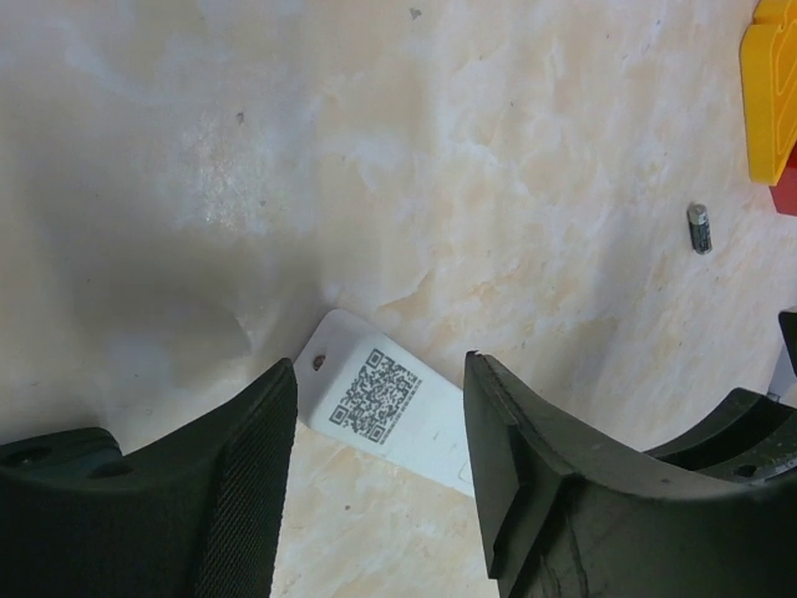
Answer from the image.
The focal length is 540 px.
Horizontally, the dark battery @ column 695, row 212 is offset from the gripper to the right.
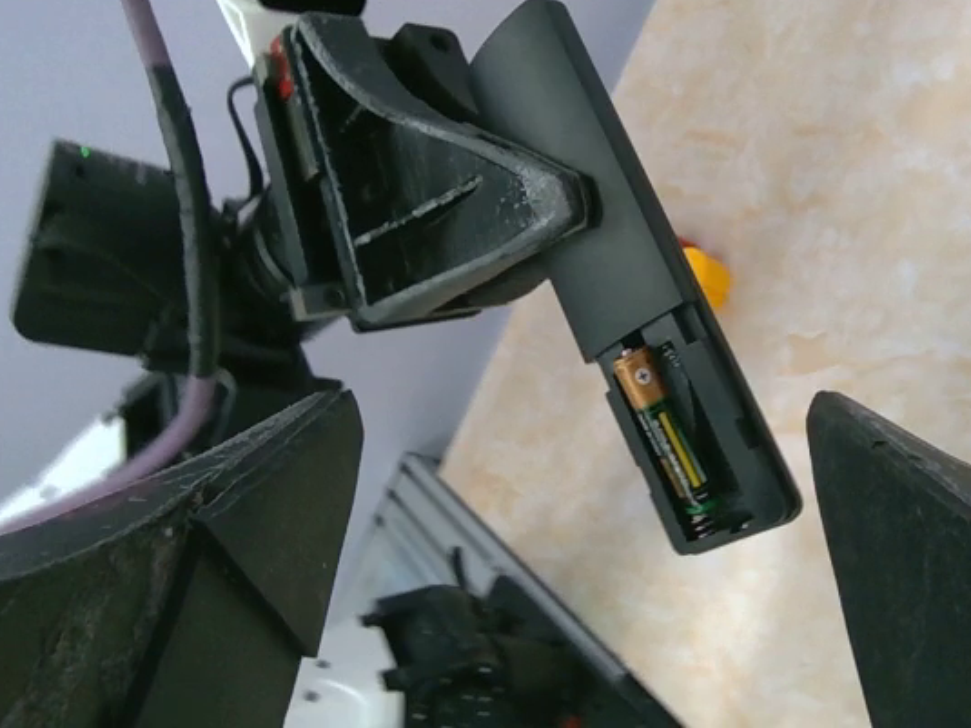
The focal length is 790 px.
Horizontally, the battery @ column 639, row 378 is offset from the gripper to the right.
